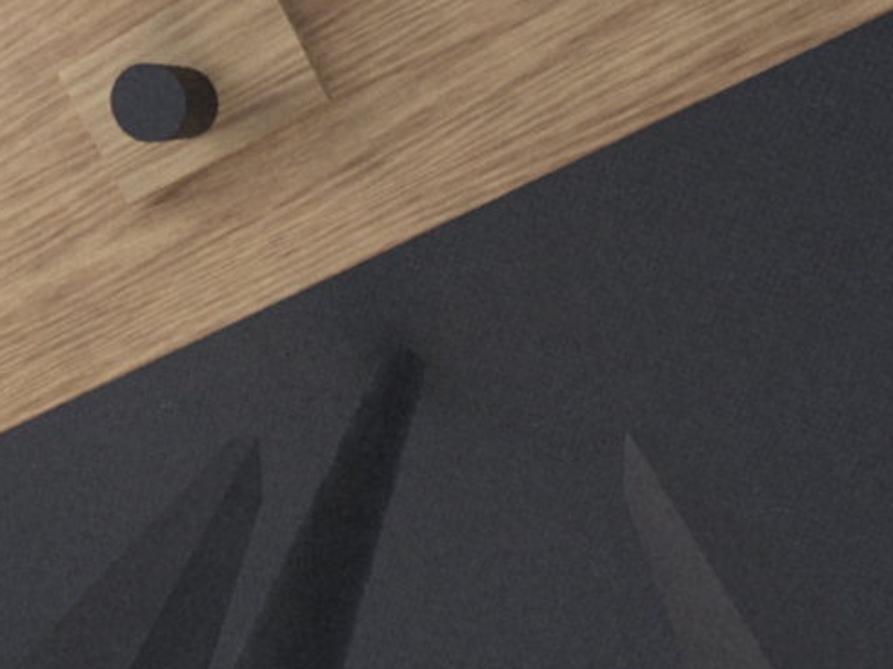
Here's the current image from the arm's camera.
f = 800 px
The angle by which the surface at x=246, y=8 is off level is 0°.
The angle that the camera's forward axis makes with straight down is 17°.
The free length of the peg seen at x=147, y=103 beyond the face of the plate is 5.5 centimeters.
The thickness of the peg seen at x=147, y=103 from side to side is 4.6 centimeters.
